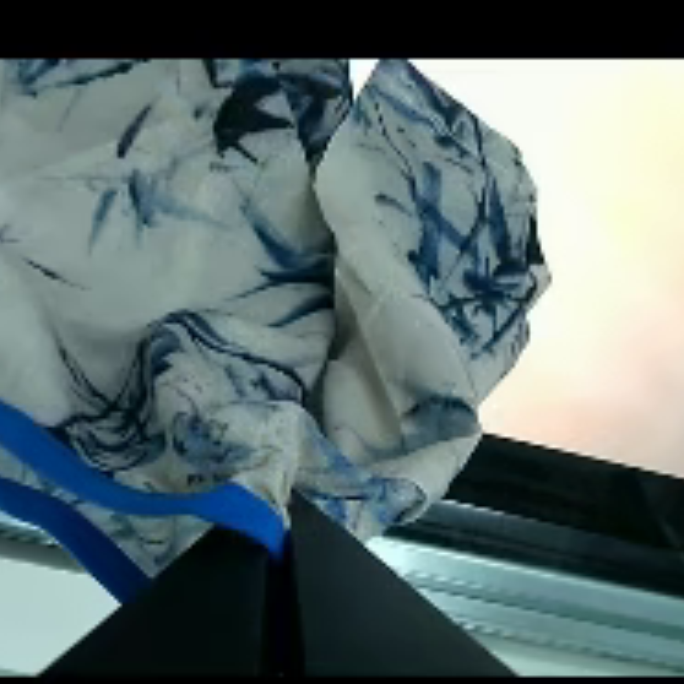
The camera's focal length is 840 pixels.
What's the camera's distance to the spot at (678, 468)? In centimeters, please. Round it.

Depth: 39 centimeters.

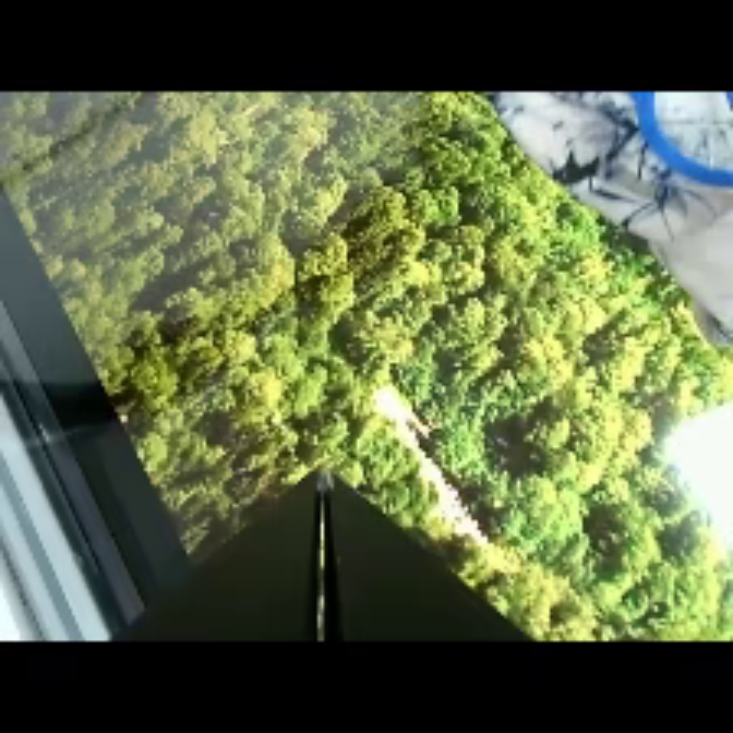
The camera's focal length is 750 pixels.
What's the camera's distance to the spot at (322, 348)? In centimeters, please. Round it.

Depth: 46 centimeters.

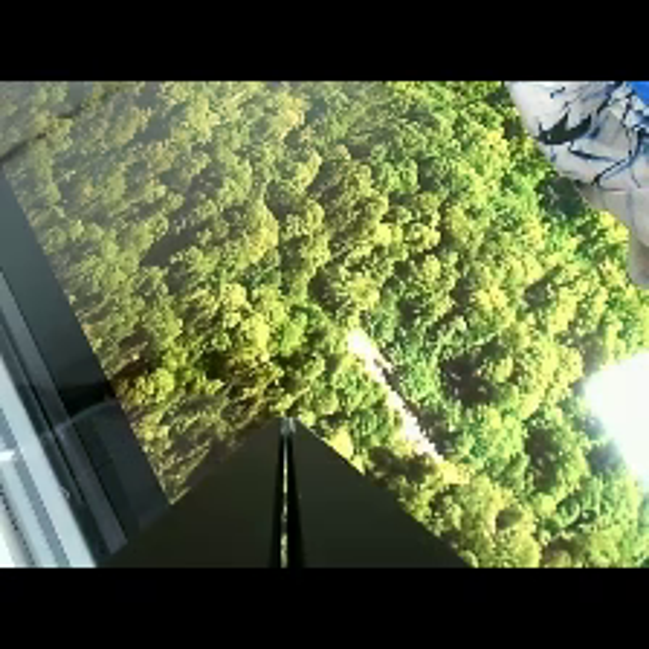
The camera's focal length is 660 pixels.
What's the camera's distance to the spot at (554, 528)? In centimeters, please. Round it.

Depth: 38 centimeters.

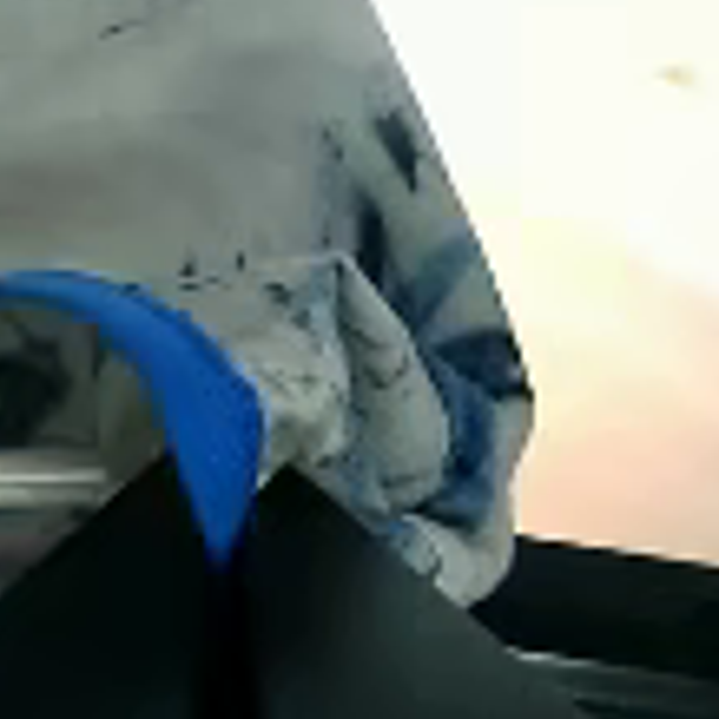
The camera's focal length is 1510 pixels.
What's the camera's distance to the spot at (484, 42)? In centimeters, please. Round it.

Depth: 43 centimeters.

